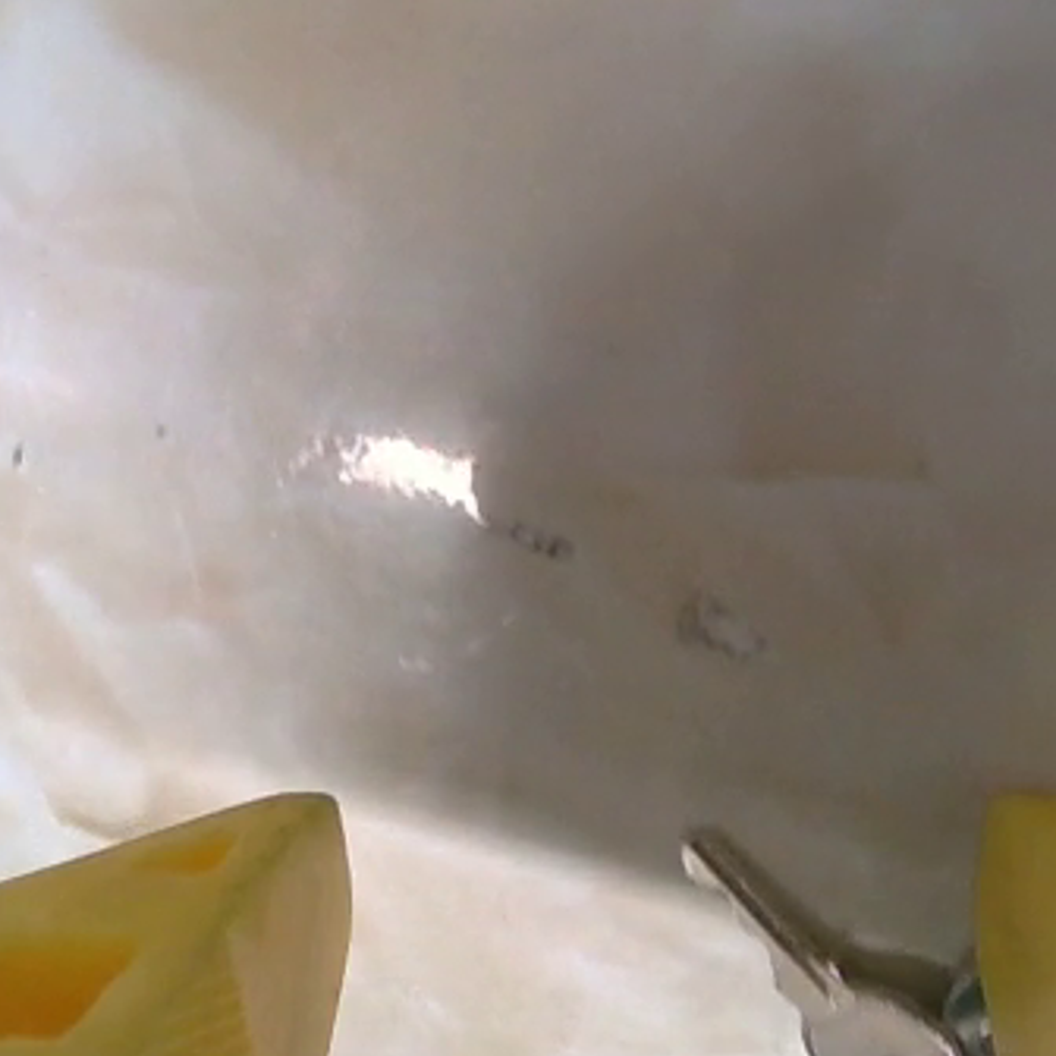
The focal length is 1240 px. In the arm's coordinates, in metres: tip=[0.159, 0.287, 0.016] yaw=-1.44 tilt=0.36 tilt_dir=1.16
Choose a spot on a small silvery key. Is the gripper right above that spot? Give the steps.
Small silvery key: pixel (818, 979)
Where the gripper would land: (693, 792)
Gap right in the image: about 0.011 m
Gap up in the image: about -0.016 m
Image right, in the arm's axes = (cos(yaw), sin(yaw)) = (cos(-1.44), sin(-1.44)) = (0.130, -0.991)
Image up, in the arm's axes = (-sin(yaw), cos(yaw)) = (0.991, 0.130)
Move = gap right * image right + gap up * image up = 0.011 * (0.130, -0.991) + (-0.016) * (0.991, 0.130) = (-0.014, -0.013) m
Goal = tip + move = (0.159, 0.287) + (-0.014, -0.013) = (0.145, 0.274) m
Length of the move = sqrt((-0.014)^2 + (-0.013)^2) = 0.019 m
Lined up (within 0.02 m)? 0.019 < 0.02, so yes
